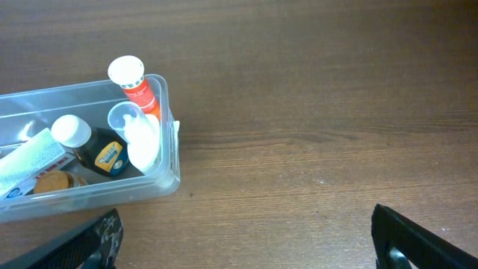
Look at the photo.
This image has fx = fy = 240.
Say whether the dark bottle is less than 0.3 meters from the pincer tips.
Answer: Yes
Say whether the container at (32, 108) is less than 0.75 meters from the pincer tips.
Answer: Yes
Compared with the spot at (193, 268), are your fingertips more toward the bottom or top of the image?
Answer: Top
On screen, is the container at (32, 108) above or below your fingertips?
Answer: Above
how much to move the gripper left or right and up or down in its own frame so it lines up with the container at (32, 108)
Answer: Left: 0.268 meters, down: 0.029 meters
